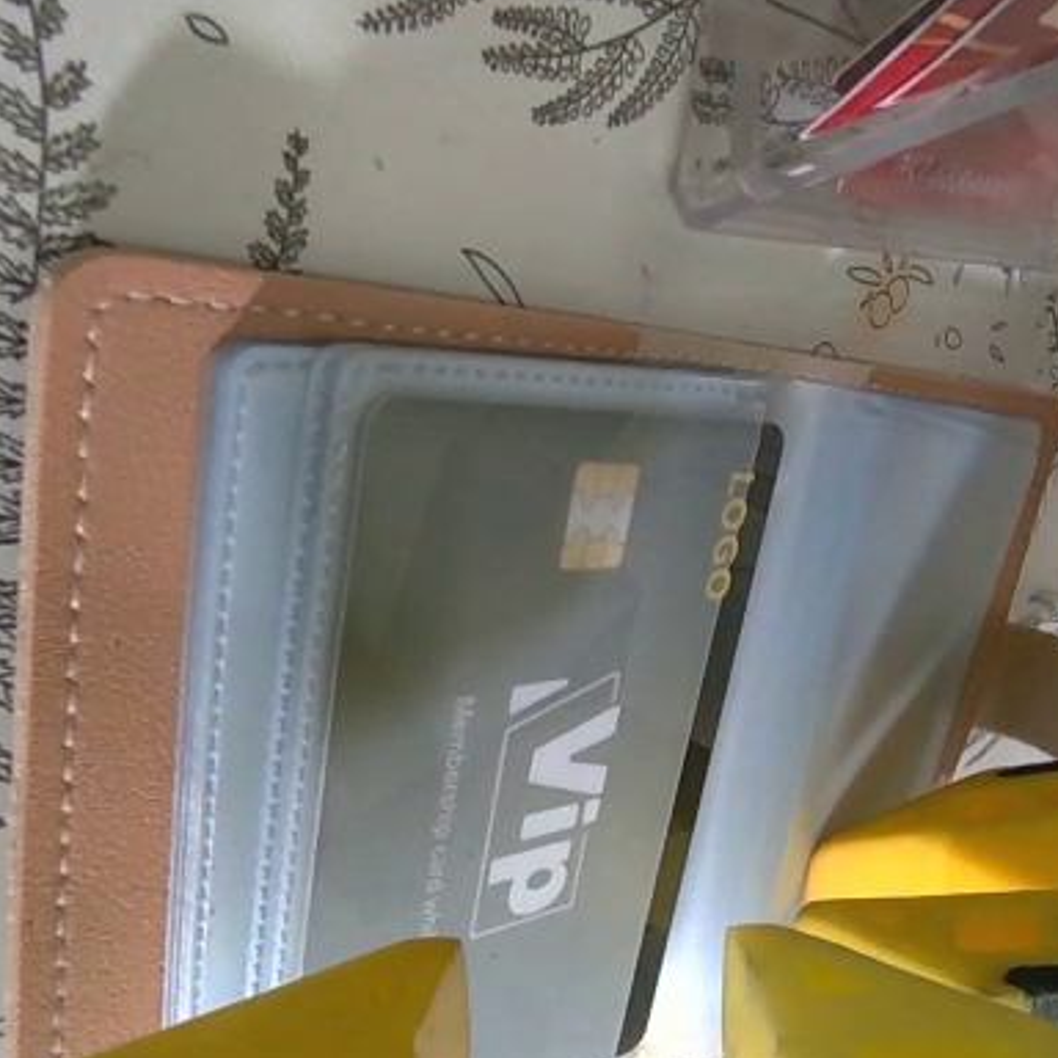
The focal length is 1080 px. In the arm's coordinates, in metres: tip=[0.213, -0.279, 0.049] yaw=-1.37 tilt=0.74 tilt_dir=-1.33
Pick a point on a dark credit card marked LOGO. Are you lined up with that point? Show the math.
Dark credit card marked LOGO: pixel (552, 775)
Going straight down, the gripper lands at: (444, 862)
Offset right in the picture ≈ 0.014 m
Offset up in the picture ≈ 0.004 m
Picture right, in the arm's axes = (cos(yaw), sin(yaw)) = (cos(-1.37), sin(-1.37)) = (0.199, -0.980)
Picture up, in the arm's axes = (-sin(yaw), cos(yaw)) = (0.980, 0.199)
Move = offset right × picture right + offset up × picture up = 0.014 × (0.199, -0.980) + 0.004 × (0.980, 0.199) = (0.007, -0.013) m
New position = tip + move = (0.213, -0.279) + (0.007, -0.013) = (0.220, -0.292) m
Distance to move = √(0.007² + (-0.013)²) = 0.015 m
Lined up (within 0.02 m)? 0.015 < 0.02, so yes
